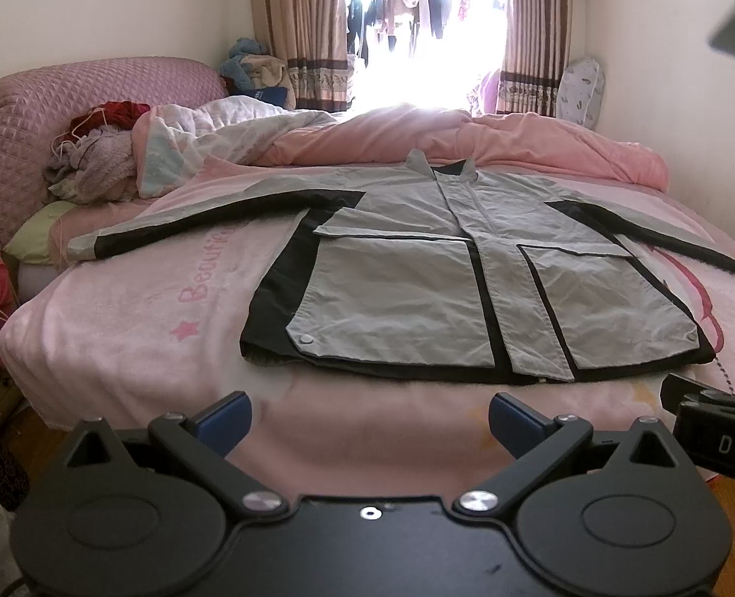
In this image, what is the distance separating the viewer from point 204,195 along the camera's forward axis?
2.548 ft

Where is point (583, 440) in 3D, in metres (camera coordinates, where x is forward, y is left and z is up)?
(0.077, -0.055, -0.036)

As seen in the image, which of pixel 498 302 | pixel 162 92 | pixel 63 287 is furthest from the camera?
pixel 162 92

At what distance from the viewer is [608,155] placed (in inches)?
39.56

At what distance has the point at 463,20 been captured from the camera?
2.656m

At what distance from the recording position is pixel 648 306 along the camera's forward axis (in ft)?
1.091

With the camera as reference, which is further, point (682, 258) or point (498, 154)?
point (498, 154)

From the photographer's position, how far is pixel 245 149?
0.990 metres

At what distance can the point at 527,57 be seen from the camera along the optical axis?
7.289 ft

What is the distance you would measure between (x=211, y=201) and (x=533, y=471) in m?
0.782

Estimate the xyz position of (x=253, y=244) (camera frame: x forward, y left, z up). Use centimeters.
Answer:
(53.5, 17.3, 8.2)

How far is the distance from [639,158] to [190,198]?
55.59 inches

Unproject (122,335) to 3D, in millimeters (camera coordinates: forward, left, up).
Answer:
(353, 281, -42)

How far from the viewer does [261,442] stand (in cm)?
26.6

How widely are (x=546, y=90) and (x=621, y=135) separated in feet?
2.508

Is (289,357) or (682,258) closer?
(289,357)

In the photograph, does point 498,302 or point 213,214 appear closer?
point 498,302

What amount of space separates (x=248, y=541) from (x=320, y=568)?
0.013 metres

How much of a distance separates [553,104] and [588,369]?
2949mm

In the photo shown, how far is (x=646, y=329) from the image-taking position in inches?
11.95

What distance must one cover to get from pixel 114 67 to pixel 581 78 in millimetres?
3045

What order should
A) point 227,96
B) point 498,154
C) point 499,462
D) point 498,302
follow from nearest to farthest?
point 499,462 → point 498,302 → point 498,154 → point 227,96

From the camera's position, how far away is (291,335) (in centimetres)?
33.4
